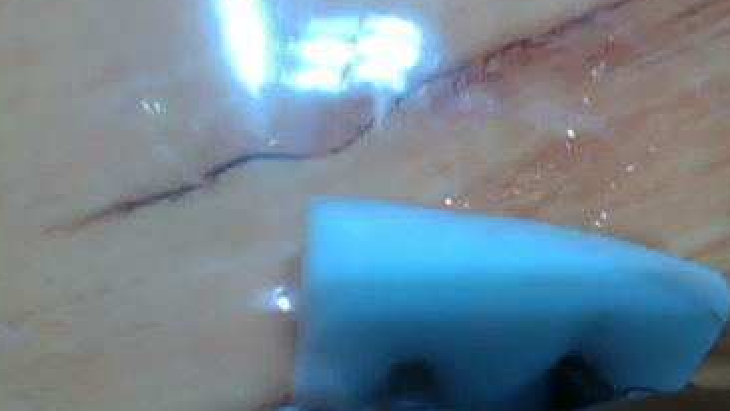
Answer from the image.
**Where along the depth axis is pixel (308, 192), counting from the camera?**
It's about 221 mm away.

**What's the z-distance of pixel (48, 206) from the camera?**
Around 217 mm.

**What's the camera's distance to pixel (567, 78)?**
Estimated at 223 mm.

